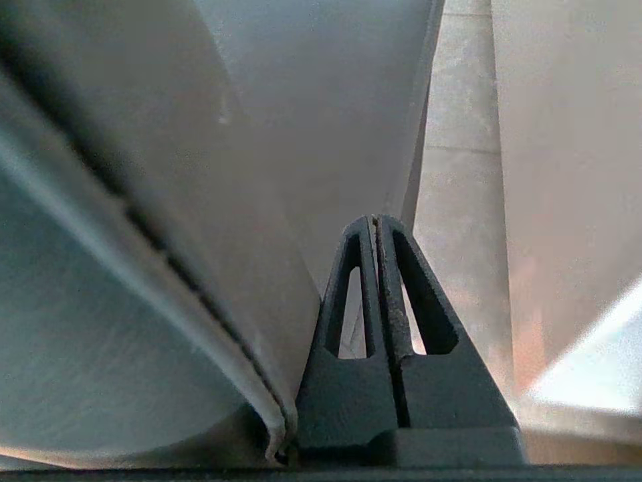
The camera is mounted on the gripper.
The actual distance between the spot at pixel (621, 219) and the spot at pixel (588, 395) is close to 0.329m.
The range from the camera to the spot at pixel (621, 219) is 0.446m.
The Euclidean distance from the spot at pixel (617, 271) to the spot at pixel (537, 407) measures 0.316m.
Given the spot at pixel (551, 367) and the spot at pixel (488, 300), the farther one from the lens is the spot at pixel (488, 300).
